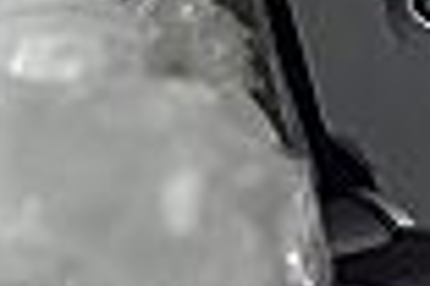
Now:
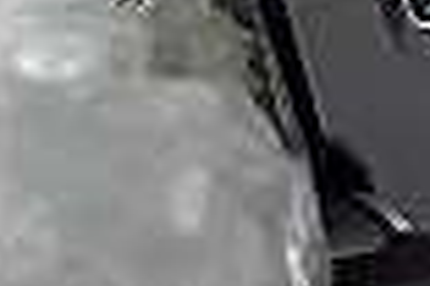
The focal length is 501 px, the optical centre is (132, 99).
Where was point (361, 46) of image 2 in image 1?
[363, 42]
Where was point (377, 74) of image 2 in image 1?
[379, 69]
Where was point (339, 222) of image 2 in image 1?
[342, 218]
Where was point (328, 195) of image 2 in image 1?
[328, 191]
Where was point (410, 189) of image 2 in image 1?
[411, 184]
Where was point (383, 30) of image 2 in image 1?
[385, 26]
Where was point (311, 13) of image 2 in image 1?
[314, 9]
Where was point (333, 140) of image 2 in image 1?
[334, 135]
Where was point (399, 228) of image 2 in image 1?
[400, 223]
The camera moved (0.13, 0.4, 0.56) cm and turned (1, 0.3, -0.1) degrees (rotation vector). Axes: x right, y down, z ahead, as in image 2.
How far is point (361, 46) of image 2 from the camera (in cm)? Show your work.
Match in image 1: (363, 42)
Lens distortion: small
Without the rotation = (363, 42) rotated by (-1, -0.3, 0.1) degrees = (360, 51)
Disparity in y = 51 − 46 = 5 px, too small to triangulate
Depth ≈ 53.3 cm
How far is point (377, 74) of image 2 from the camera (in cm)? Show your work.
Match in image 1: (379, 69)
Lens distortion: small
Without the rotation = (379, 69) rotated by (-1, -0.3, 0.1) degrees = (376, 78)
Disparity in y = 78 − 74 = 4 px, too small to triangulate
Depth ≈ 53.2 cm
